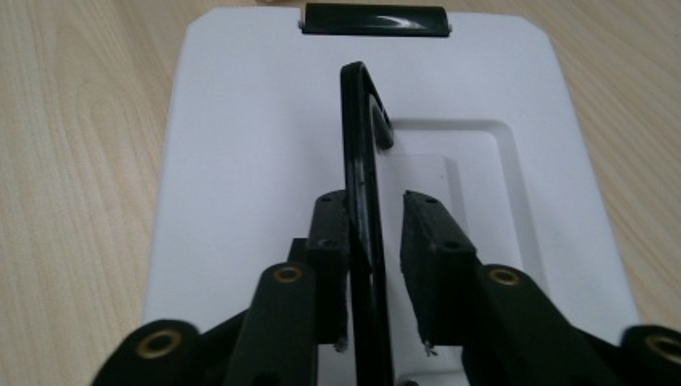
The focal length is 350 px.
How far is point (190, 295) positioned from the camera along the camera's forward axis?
0.116 meters

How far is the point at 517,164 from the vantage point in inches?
5.53

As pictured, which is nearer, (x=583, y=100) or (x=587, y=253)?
(x=587, y=253)

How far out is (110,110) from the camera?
16.7cm

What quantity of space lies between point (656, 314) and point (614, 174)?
6.9 cm

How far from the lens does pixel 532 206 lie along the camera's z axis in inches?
5.29

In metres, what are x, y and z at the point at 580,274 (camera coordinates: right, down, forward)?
(0.088, 0.030, 0.126)

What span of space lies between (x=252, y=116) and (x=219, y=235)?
0.161ft

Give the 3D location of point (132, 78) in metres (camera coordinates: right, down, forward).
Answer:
(-0.104, -0.057, 0.173)

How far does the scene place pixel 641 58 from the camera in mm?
209

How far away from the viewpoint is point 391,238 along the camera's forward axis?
11.8 cm

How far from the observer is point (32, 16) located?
0.588ft

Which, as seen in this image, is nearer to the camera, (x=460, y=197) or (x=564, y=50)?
(x=460, y=197)

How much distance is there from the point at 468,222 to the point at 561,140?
54 mm

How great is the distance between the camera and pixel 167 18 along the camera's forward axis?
187 millimetres

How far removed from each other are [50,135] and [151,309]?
10.7 centimetres

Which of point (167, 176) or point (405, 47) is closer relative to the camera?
point (167, 176)
